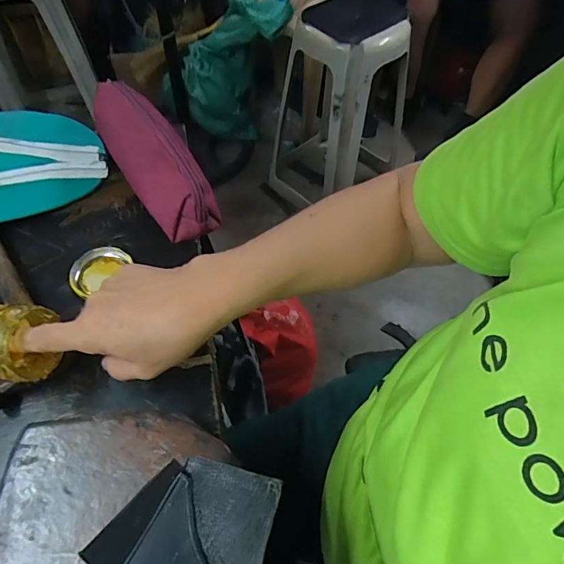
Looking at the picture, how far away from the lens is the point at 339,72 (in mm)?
1102

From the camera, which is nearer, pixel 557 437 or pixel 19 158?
pixel 557 437

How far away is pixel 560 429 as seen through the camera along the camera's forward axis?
0.195 meters

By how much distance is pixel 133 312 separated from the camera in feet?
0.961

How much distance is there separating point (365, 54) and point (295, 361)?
73.9 centimetres

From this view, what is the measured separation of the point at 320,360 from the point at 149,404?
855 millimetres

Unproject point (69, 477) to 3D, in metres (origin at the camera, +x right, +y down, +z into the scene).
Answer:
(-0.152, 0.140, 0.309)

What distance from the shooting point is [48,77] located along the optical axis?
6.219 ft

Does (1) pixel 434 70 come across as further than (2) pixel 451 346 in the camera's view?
Yes

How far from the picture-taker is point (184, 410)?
361 millimetres

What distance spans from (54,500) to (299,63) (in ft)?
5.080

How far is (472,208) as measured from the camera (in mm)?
268

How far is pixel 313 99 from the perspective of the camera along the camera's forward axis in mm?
1678

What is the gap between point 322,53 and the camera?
1.063 metres

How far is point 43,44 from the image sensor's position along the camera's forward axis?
1756 mm

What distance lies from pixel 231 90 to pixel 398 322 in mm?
932

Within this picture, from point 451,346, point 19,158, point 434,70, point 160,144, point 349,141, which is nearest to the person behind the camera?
point 451,346

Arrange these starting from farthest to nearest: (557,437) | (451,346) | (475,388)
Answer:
(451,346), (475,388), (557,437)

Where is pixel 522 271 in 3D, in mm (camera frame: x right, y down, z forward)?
(127, -6, 233)

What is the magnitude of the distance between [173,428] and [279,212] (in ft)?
3.623

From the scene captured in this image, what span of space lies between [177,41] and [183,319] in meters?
1.421

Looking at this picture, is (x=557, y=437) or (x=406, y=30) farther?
(x=406, y=30)

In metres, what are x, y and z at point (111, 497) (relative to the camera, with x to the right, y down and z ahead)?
(-0.119, 0.151, 0.302)
